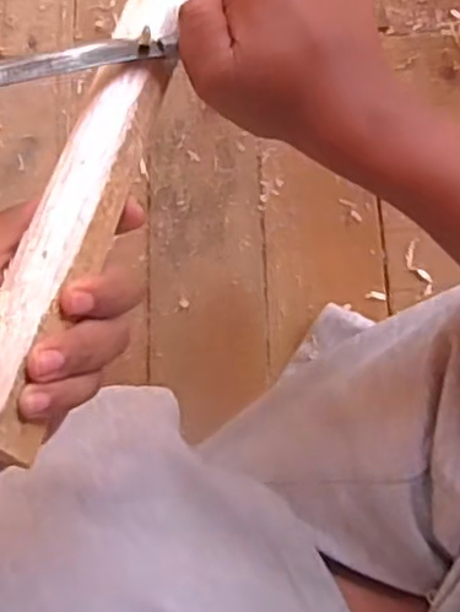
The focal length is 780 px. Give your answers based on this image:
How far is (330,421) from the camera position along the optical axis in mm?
451

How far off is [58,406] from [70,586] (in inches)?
4.58

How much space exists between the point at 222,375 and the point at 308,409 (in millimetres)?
126

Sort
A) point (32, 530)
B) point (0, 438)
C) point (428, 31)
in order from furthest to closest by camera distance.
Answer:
point (428, 31) > point (32, 530) > point (0, 438)

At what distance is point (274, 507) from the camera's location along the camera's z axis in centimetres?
45.7

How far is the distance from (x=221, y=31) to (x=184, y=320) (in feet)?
0.890

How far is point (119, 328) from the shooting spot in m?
0.345

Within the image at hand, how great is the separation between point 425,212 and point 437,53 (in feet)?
0.998

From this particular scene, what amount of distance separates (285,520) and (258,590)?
37 mm

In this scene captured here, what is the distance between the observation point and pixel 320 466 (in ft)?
1.461

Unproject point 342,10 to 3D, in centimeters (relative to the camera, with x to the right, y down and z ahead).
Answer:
(5.5, -14.2, 35.9)

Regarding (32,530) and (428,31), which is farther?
(428,31)

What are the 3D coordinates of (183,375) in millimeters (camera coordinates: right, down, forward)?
(-34, 47, 580)

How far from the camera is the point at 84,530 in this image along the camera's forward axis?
0.428 metres

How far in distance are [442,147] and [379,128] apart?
0.029 meters

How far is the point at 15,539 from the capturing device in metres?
0.408

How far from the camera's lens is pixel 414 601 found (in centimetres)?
43.9

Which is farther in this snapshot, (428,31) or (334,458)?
(428,31)

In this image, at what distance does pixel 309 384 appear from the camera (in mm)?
476

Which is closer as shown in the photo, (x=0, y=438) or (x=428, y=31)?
(x=0, y=438)

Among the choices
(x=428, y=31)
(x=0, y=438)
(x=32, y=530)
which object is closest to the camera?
(x=0, y=438)

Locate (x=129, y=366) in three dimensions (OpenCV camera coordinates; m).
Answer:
(-0.074, 0.040, 0.583)

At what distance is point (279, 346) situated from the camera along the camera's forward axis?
58.3cm
